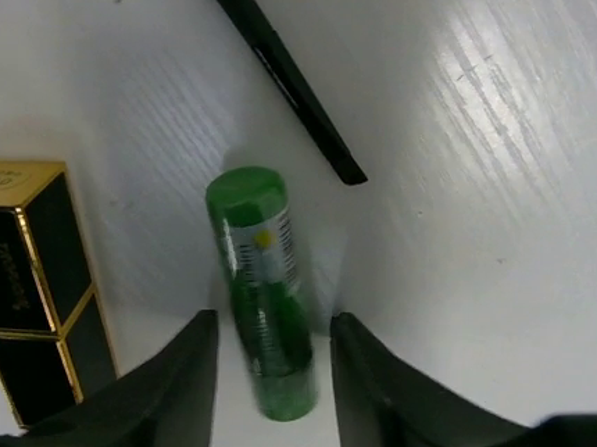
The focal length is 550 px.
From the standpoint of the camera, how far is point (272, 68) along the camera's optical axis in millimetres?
113

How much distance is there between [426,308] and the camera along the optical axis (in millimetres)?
145

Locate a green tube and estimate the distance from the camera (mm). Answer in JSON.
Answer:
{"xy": [258, 265], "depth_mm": 122}

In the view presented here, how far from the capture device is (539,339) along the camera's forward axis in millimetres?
147

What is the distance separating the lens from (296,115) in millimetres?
120

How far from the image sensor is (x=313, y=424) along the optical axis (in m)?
0.17

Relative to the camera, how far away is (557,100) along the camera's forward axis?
0.376 ft

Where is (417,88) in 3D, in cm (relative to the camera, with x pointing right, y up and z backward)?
(2.5, 2.8, -11.6)

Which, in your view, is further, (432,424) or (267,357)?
(267,357)

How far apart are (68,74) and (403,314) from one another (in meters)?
0.10

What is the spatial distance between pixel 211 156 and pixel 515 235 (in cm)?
7.4

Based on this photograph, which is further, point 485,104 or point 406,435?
point 485,104

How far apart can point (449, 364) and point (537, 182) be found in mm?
59

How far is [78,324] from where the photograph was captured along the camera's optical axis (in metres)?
0.14

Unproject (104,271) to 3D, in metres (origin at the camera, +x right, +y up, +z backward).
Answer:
(-0.053, -0.013, -0.147)

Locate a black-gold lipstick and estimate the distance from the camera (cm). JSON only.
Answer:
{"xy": [18, 279], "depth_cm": 12.4}

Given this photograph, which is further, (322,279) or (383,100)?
(322,279)

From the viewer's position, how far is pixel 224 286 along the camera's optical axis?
0.479 ft

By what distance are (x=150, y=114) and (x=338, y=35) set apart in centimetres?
4.5
